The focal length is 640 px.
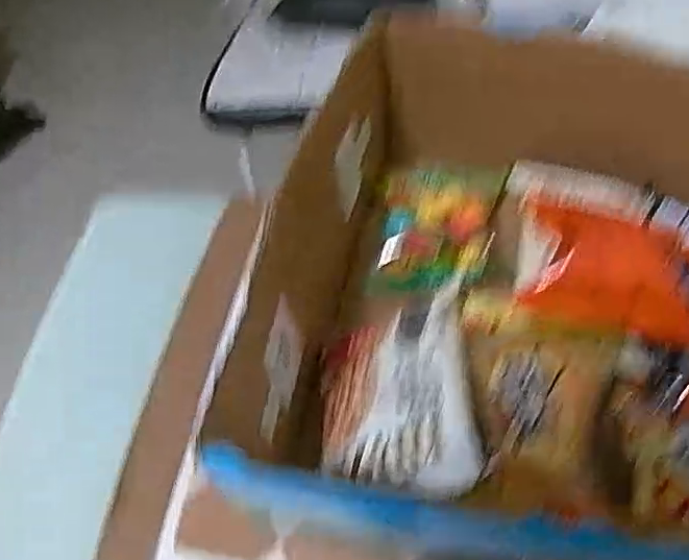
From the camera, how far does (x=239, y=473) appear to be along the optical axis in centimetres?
18.3

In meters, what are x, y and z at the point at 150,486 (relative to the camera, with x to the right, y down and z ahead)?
(-0.101, 0.099, 0.304)

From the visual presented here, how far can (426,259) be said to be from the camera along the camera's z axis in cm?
32.1

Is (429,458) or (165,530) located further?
(165,530)

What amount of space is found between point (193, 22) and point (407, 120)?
1.865 m

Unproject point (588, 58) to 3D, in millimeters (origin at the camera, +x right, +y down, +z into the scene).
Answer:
(120, -124, 309)

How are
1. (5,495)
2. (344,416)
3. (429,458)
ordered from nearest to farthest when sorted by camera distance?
(429,458), (344,416), (5,495)

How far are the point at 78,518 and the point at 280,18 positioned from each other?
962 mm

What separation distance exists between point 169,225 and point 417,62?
0.601 ft

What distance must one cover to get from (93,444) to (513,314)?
0.228 meters

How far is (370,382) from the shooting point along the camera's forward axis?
27.2cm

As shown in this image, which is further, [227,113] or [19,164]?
[19,164]

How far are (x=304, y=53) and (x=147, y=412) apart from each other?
0.824m

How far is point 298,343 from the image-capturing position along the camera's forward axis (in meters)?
0.285

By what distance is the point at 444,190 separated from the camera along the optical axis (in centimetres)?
35.0

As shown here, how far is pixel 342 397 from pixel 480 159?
18.3 centimetres

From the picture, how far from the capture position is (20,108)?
1.703 metres

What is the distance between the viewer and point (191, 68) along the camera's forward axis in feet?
5.908

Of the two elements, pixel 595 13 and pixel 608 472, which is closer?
pixel 608 472

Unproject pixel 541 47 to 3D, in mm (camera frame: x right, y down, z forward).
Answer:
(96, -128, 314)

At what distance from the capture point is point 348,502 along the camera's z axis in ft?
0.578

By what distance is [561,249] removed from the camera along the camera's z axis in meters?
0.271

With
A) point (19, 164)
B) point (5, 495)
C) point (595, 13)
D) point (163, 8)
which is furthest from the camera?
point (163, 8)
